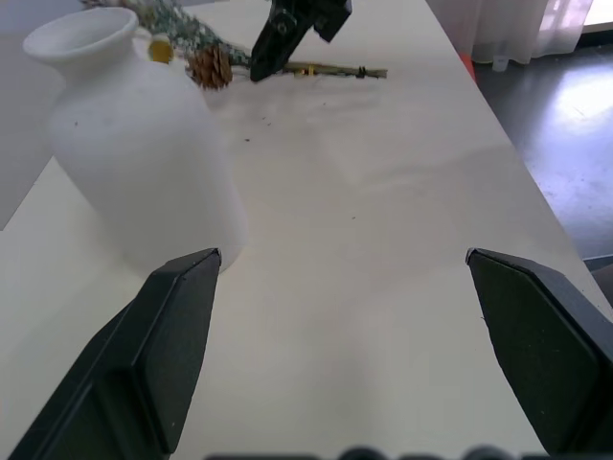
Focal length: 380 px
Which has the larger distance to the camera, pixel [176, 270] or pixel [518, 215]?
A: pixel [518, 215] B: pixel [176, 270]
A
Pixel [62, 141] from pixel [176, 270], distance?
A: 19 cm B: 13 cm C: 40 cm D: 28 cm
B
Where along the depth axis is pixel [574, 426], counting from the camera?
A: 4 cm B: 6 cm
B
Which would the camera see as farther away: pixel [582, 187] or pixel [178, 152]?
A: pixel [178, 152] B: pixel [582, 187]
B
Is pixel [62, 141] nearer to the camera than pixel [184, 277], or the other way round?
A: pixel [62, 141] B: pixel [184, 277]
B
